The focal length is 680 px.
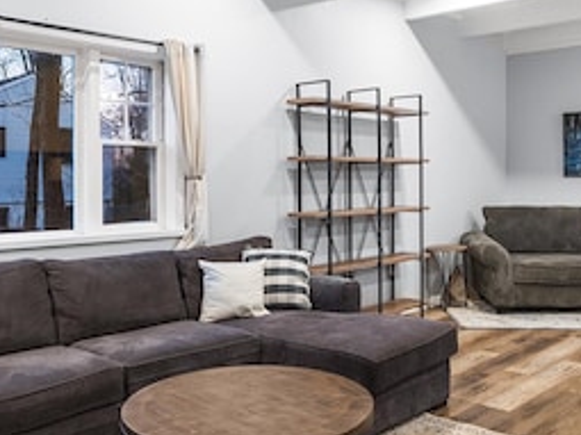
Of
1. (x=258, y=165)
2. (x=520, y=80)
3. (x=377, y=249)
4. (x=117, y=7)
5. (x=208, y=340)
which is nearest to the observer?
(x=208, y=340)

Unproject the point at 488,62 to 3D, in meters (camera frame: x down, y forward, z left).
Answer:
(-1.61, 6.88, -2.08)

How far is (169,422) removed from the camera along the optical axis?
2.17m

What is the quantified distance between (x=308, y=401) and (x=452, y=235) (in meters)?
4.40

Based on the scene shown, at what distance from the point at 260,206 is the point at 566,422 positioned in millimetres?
2394

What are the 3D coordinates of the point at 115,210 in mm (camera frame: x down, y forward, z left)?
(-44, 4152, 1037)

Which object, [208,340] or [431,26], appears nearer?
[208,340]

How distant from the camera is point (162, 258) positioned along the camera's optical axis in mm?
3790

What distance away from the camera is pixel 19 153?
375 cm

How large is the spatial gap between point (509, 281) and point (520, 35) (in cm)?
275

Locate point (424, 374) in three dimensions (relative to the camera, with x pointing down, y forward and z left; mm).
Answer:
(787, 3367, -683)

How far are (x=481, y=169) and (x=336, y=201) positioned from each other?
2.21 metres

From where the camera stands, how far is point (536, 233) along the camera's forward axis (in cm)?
633

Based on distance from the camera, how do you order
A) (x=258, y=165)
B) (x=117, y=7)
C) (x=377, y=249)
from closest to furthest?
(x=117, y=7) < (x=258, y=165) < (x=377, y=249)

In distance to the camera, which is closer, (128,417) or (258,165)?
(128,417)

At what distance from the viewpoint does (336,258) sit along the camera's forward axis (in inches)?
209

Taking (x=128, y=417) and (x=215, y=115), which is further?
(x=215, y=115)

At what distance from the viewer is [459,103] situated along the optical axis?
21.3 feet

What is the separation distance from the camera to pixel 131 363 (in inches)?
116

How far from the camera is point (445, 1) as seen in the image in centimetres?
561

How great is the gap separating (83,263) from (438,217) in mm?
3690

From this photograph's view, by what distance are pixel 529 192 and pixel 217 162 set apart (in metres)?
4.02

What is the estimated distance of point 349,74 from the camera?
539cm
